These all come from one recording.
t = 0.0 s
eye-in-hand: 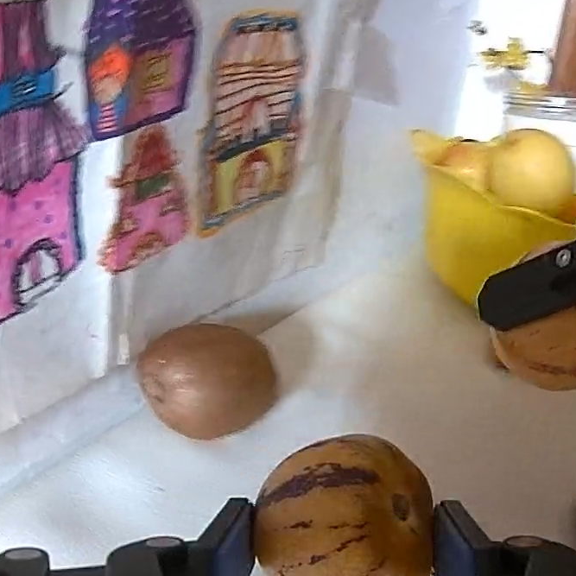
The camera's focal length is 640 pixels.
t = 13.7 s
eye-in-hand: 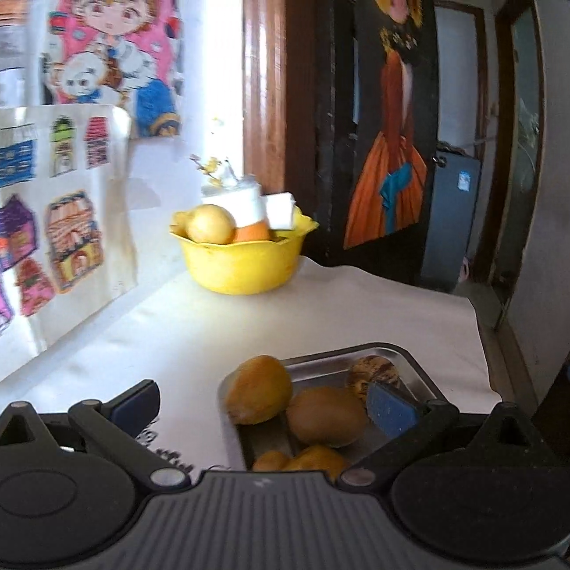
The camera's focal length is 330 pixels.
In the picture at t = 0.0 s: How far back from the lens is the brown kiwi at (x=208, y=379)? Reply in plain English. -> The camera is 0.267 m from the brown kiwi at (x=208, y=379).
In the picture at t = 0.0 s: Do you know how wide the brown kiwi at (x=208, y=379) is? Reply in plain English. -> Something like 0.059 m.
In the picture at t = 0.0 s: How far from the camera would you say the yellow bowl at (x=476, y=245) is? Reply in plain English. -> Maybe 0.395 m.
